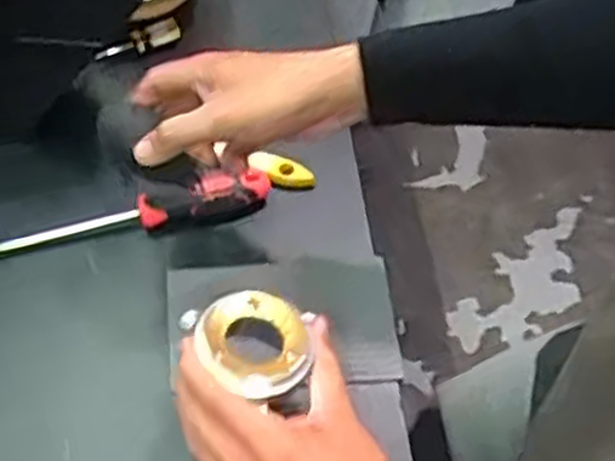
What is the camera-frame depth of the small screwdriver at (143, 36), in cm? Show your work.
Opposite edges: (94, 57), (181, 27)
True size across the line of sight ≈ 8.2 cm
Size in pixels = √((181 − 94)² + (57 − 27)²) = 92 px
Focal length ≈ 810 px
Depth = focal length × true size / size in pixels = 810 × 8.2 / 92 = 72.2 cm
